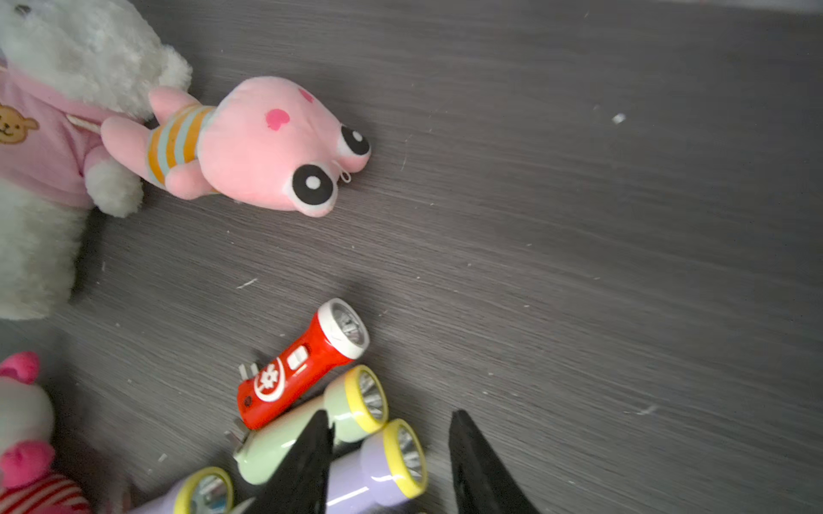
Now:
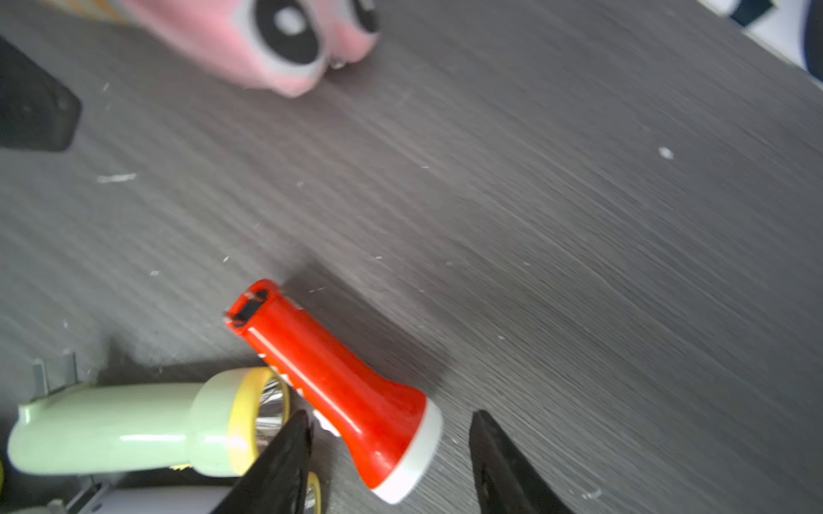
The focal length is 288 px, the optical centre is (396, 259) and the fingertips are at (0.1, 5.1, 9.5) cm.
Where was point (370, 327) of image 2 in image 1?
[426, 327]
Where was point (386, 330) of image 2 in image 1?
[438, 327]
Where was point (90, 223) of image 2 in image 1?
[240, 316]
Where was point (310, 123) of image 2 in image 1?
[348, 205]
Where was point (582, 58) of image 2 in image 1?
[524, 79]
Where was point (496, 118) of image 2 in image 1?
[472, 149]
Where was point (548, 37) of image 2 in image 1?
[492, 77]
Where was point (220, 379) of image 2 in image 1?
[332, 384]
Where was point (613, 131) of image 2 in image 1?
[567, 121]
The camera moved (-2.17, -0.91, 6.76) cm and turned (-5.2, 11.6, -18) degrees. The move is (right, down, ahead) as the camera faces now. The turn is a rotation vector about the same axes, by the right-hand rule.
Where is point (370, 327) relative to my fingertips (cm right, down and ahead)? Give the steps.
In image 1: (426, 327)
Lens distortion: small
Without the rotation = (426, 327) rotated by (5.2, -11.6, 18) degrees = (350, 297)
Parallax in y = 297 − 327 = -30 px
Pixels from centre = 297 − 259 = 38 px
Depth = (focal length × move down − pixels from centre × move ahead) ÷ parallax = (288 × (-0.91) − 38 × 6.76) ÷ (-30) = (-262.08 − 256.88) ÷ (-30) = -518.96 ÷ (-30) = 17.3 cm
Right of the camera ≈ -1.6 cm
Down from the camera ≈ 3.8 cm
From the fingertips = (right, down, depth) − fingertips = (-1.6, 3.8, 17.3) − (0.1, 5.1, 9.5) = (-1.7, -1.3, 7.8) cm
Would closing now pinch that exact spot? no
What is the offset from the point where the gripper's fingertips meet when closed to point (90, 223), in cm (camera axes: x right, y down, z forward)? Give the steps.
In image 1: (240, 316)
Lens distortion: small
Without the rotation = (240, 316) rotated by (5.2, -11.6, 18) degrees = (148, 228)
Parallax in x = 148 − 90 = 58 px
Pixels from centre = 148 − 396 = -248 px
Depth = (focal length × move right − pixels from centre × move ahead) ÷ parallax = (288 × (-2.17) − (-248) × 6.76) ÷ 58 = (-624.96 − (-1676.48)) ÷ 58 = 1051.52 ÷ 58 = 18.1 cm
Right of the camera ≈ -19.2 cm
Down from the camera ≈ -2.1 cm
From the fingertips = (right, down, depth) − fingertips = (-19.2, -2.1, 18.1) − (0.1, 5.1, 9.5) = (-19.3, -7.2, 8.6) cm
Would closing now pinch that exact spot? no
